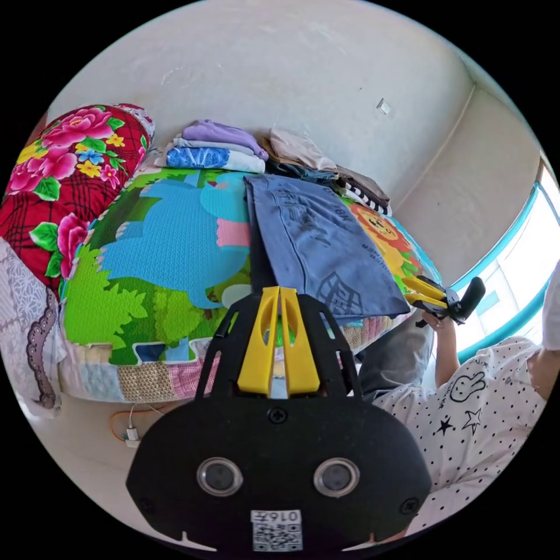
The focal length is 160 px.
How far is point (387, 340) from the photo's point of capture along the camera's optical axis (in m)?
0.535

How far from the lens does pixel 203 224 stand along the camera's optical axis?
307mm

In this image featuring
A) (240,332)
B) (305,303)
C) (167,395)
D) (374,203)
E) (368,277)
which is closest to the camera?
(240,332)

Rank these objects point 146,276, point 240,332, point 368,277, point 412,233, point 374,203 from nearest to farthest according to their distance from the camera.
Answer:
point 240,332, point 146,276, point 368,277, point 374,203, point 412,233

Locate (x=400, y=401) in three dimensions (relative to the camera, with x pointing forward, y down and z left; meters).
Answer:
(0.283, 0.290, -0.294)

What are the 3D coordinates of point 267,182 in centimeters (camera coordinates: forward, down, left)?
(48.7, -34.1, 5.1)

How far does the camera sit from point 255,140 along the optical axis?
0.561 metres

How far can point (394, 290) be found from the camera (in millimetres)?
332

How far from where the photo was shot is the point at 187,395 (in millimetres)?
156

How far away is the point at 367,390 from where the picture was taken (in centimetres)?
47.7

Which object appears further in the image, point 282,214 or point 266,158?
point 266,158

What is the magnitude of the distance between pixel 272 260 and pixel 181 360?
20.6 cm

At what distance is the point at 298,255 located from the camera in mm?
316

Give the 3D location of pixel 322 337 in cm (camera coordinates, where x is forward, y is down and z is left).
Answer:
(8.1, 2.7, -2.1)

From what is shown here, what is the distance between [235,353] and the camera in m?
0.072

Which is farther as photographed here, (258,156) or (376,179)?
(376,179)

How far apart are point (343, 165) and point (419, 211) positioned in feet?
3.500

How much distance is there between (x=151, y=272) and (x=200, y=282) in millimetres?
83

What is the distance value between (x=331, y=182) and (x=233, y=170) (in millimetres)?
480

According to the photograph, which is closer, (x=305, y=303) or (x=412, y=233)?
(x=305, y=303)

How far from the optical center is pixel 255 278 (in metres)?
0.274

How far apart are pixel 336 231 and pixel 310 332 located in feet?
1.348

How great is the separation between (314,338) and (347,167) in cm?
136.7
